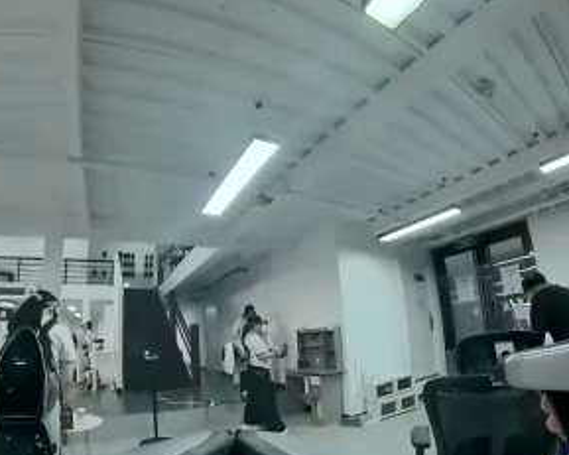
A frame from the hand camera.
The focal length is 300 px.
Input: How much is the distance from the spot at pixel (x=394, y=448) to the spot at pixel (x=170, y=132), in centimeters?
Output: 362
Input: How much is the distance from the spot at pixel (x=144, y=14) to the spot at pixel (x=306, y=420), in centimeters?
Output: 451
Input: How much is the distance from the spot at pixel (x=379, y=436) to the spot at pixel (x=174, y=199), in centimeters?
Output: 365
